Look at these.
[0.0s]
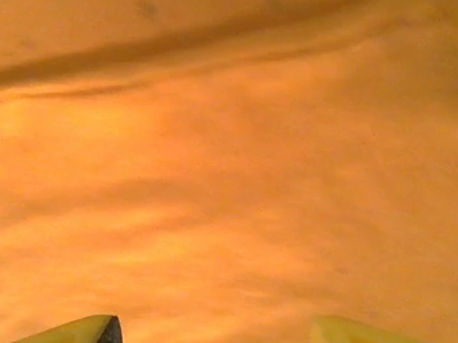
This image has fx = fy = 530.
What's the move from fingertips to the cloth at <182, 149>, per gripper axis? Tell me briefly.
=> 0.8 cm to the left, 0.5 cm up and 6.6 cm forward from the fingertips.
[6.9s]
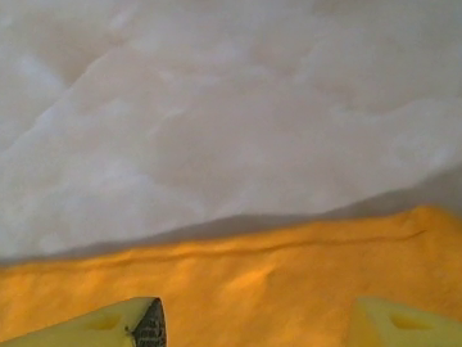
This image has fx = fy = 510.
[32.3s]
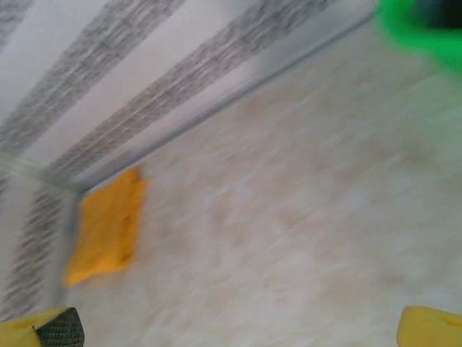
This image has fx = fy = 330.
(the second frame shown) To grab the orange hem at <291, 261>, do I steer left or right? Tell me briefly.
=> Confirmed: right.
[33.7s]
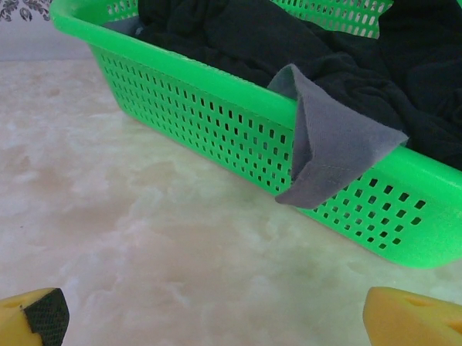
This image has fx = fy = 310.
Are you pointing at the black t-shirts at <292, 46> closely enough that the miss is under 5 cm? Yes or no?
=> no
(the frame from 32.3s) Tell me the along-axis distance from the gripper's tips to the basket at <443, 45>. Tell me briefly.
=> 22.7 cm.
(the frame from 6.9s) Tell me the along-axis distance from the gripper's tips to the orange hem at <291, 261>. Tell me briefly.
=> Approximately 7.0 cm.
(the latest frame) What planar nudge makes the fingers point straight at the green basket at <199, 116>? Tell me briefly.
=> Shift it 1.0 cm to the left and 2.6 cm up.
